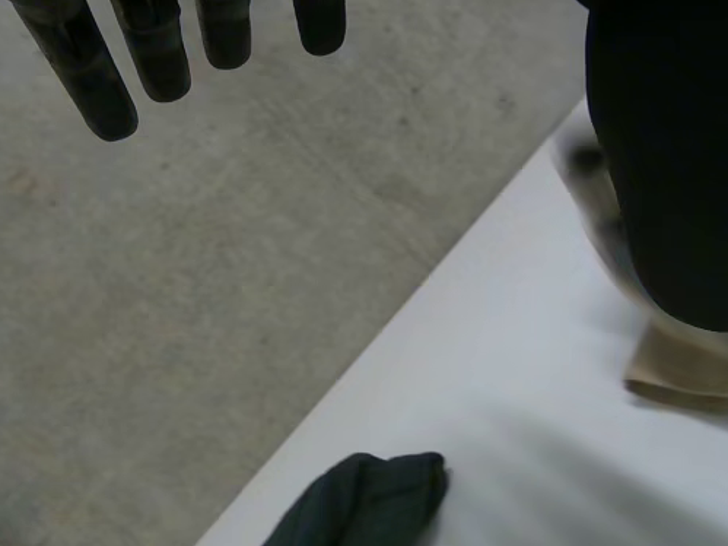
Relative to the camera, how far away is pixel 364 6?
67.2cm

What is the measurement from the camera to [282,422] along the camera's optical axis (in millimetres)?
685

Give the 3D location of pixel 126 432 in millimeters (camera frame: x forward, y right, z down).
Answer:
(638, -270, 182)

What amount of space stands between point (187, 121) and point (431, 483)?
46.7 centimetres

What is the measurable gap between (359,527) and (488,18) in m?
0.612

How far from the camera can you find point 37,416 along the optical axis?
0.610 m

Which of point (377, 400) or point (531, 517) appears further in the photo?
point (377, 400)

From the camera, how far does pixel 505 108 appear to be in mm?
730

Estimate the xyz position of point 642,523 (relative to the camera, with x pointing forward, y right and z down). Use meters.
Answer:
(0.264, 0.126, 0.113)

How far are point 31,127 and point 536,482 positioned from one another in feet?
1.920

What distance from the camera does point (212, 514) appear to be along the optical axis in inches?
26.34

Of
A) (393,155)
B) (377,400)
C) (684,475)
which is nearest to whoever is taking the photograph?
(684,475)

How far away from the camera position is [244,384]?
2.196 ft

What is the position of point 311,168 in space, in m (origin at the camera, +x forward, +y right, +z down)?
(0.670, -0.062, -0.123)

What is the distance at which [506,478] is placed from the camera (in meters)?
0.348

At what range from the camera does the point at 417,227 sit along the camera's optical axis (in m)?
0.711

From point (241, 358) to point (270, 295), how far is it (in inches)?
3.19

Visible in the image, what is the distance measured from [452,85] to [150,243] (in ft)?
1.338

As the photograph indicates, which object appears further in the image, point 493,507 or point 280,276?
point 280,276

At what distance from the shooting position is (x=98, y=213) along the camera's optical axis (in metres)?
0.610

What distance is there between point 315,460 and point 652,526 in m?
0.367

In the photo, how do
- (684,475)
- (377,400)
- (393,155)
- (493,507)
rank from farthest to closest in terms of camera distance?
(393,155), (377,400), (493,507), (684,475)
